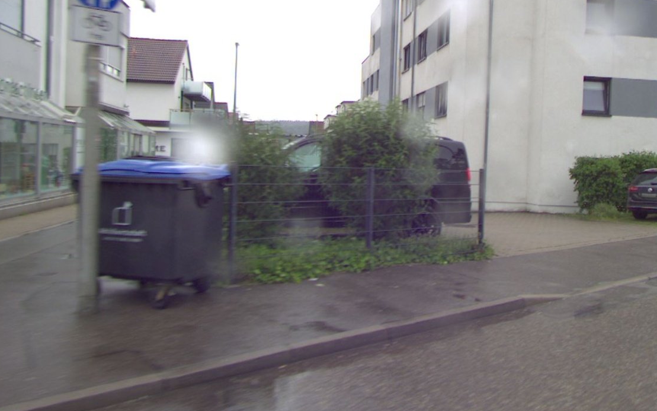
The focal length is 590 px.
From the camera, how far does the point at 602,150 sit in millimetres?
20713

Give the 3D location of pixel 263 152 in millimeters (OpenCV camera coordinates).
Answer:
(-867, -695, 7922)

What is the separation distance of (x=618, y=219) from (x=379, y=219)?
10632mm

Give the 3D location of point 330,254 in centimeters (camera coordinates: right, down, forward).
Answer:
(3, 59, 748)

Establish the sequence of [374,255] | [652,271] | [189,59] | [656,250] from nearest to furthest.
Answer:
[374,255] → [652,271] → [656,250] → [189,59]

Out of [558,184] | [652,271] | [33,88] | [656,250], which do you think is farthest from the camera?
[558,184]

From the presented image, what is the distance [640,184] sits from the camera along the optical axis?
16303mm

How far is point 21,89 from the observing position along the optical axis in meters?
14.4

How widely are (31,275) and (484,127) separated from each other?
17280 mm

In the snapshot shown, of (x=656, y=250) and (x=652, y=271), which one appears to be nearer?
(x=652, y=271)

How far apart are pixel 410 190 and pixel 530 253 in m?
2.52

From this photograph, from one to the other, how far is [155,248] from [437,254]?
430 centimetres

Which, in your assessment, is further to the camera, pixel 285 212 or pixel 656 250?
pixel 656 250

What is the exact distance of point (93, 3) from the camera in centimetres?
512

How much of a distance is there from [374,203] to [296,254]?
216 centimetres

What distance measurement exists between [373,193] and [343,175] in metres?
0.51

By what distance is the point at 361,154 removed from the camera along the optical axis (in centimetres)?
853

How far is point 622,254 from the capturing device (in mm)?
9623

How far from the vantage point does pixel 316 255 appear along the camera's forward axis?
7176mm

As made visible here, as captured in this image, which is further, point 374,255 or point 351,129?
point 351,129

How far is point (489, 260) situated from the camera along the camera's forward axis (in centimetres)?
882

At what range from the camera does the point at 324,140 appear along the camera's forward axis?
29.3ft

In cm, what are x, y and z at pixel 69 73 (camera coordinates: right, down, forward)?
(-959, -472, 2200)
